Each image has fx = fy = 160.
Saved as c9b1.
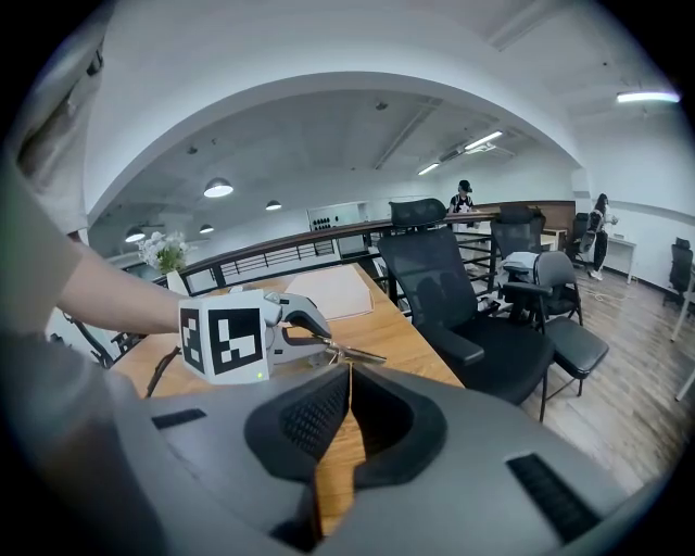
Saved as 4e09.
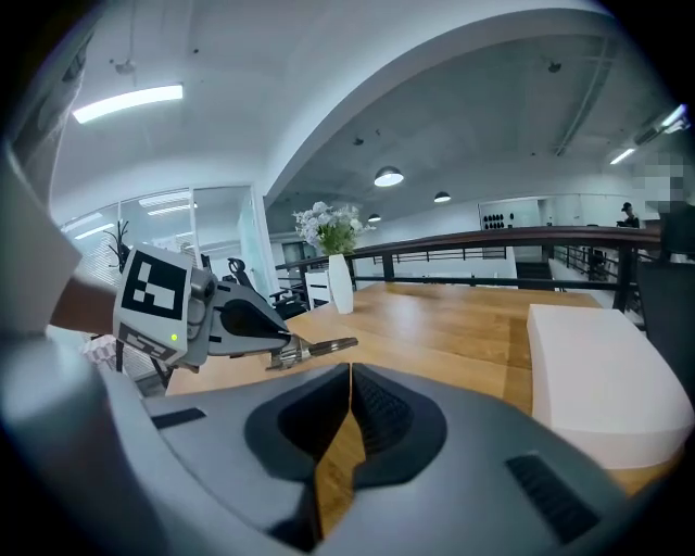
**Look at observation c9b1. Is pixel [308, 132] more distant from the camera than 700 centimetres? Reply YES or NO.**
NO

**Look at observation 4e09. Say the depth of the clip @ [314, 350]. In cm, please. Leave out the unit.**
21

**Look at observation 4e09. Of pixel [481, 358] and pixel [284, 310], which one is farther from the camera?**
pixel [284, 310]

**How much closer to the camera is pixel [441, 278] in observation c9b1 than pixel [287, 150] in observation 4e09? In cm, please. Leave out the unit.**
69

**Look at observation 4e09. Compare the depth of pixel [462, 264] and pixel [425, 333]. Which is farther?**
pixel [462, 264]

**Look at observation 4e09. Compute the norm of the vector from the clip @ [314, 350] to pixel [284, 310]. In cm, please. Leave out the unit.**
160

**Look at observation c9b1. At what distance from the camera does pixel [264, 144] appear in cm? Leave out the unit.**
276

